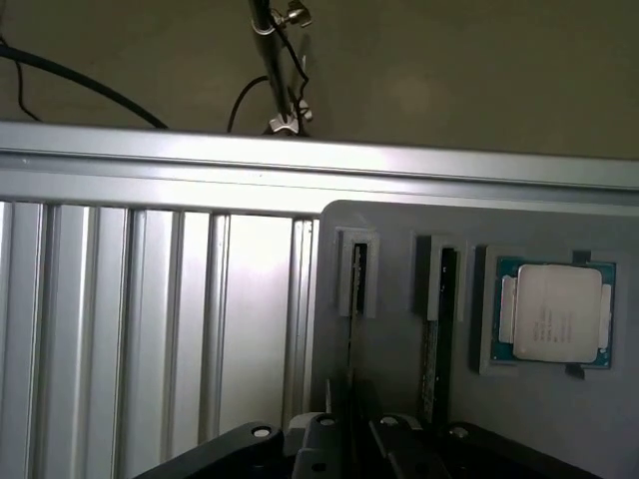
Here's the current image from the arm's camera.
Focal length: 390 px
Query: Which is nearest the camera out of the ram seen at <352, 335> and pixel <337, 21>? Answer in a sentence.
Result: Looking at the ram seen at <352, 335> and pixel <337, 21>, the camera sits closer to the ram seen at <352, 335>.
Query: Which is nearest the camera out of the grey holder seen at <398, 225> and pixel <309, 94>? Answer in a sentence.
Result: Looking at the grey holder seen at <398, 225> and pixel <309, 94>, the camera sits closer to the grey holder seen at <398, 225>.
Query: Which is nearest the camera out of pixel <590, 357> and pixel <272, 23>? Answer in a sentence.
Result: Looking at pixel <590, 357> and pixel <272, 23>, the camera sits closer to pixel <590, 357>.
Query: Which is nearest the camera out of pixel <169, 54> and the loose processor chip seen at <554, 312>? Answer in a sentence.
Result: Looking at pixel <169, 54> and the loose processor chip seen at <554, 312>, the camera sits closer to the loose processor chip seen at <554, 312>.
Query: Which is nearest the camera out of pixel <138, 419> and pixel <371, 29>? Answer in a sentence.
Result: Looking at pixel <138, 419> and pixel <371, 29>, the camera sits closer to pixel <138, 419>.
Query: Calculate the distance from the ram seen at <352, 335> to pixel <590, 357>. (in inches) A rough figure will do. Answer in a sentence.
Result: Between the ram seen at <352, 335> and pixel <590, 357>, the distance is 4 inches.
